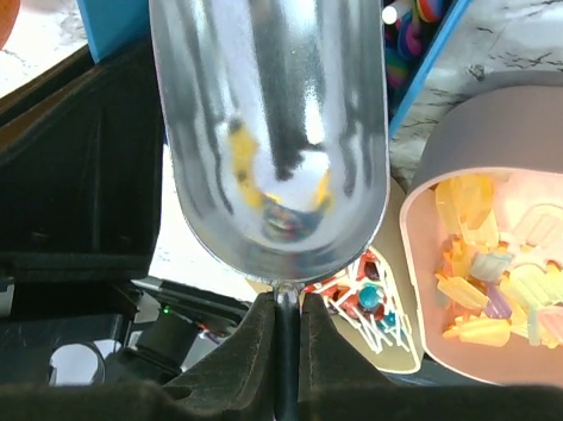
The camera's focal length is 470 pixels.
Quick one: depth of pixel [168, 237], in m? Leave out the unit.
0.405

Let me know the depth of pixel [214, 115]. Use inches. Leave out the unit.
5.0

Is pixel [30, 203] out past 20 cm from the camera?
No

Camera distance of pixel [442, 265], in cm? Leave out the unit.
23.2

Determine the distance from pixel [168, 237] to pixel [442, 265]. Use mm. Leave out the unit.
248

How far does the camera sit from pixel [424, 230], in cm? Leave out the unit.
19.2

